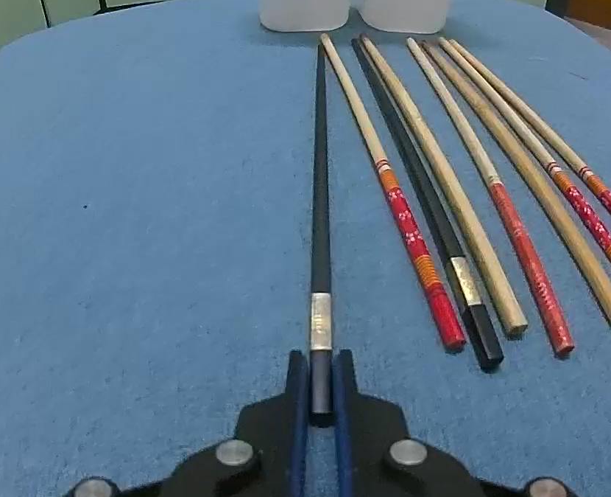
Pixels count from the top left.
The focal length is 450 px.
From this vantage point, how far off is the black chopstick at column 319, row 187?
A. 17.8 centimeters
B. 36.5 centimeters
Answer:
A
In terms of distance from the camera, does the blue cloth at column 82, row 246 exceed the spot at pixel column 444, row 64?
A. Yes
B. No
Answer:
B
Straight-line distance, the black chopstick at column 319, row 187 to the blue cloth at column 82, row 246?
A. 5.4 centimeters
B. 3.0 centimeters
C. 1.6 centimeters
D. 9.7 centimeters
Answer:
D
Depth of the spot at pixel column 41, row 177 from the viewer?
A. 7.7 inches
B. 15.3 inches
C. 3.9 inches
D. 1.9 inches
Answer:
A
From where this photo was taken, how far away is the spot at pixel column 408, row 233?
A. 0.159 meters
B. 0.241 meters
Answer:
A
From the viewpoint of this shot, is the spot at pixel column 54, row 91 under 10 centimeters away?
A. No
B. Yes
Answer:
A
